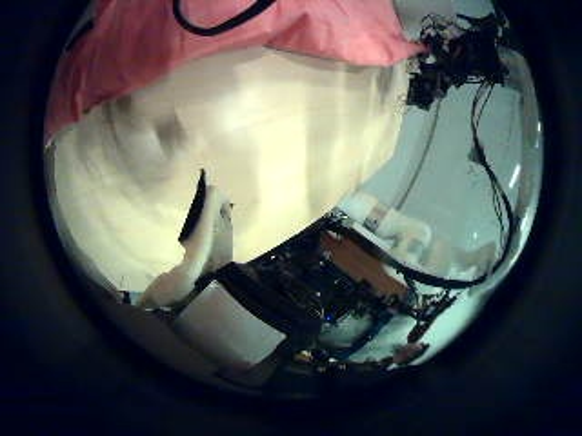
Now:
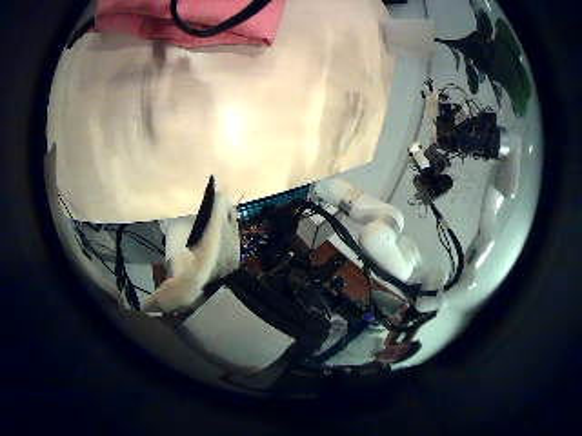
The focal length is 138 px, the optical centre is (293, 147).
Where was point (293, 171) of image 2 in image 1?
[312, 211]
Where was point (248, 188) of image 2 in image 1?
[264, 244]
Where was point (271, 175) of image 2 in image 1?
[288, 225]
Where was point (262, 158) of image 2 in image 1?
[274, 218]
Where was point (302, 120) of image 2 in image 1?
[315, 161]
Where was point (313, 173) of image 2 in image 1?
[334, 201]
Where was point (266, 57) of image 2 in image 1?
[240, 100]
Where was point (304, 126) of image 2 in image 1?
[319, 165]
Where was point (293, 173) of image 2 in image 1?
[312, 212]
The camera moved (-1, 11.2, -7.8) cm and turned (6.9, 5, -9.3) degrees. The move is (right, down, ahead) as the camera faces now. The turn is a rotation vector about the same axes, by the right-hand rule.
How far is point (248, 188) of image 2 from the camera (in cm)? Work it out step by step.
In image 1: (264, 244)
Lens distortion: too large to triangulate
Depth by eye ≈ 27.4 cm
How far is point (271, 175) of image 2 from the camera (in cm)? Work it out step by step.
In image 1: (288, 225)
Lens distortion: too large to triangulate
Depth by eye ≈ 30.0 cm
